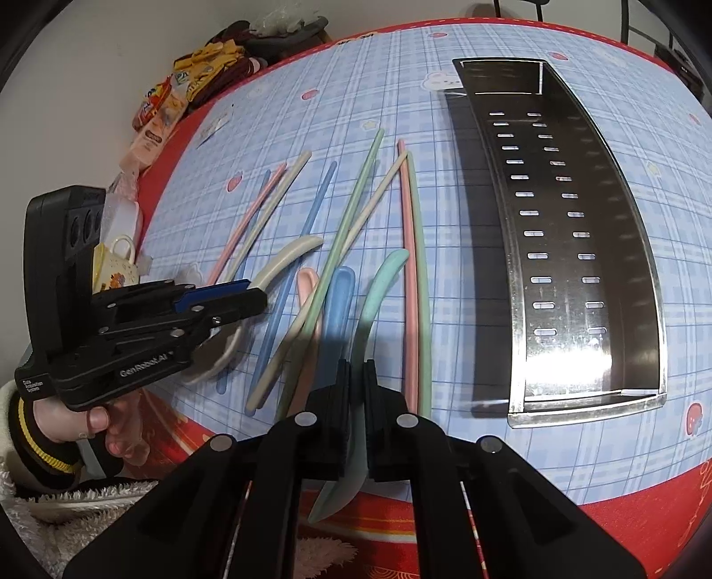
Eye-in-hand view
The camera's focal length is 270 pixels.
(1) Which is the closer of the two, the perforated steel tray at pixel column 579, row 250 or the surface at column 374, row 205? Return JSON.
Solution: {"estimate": "perforated steel tray at pixel column 579, row 250"}
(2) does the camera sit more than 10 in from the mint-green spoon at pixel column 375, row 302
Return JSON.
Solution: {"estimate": false}
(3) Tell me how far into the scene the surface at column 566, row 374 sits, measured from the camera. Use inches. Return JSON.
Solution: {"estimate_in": 4.6}
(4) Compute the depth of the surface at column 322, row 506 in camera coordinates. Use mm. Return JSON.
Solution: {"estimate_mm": 115}
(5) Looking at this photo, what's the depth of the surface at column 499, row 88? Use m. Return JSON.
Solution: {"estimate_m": 0.182}
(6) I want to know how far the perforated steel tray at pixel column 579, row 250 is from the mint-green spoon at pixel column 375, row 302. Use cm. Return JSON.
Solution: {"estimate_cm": 14.2}
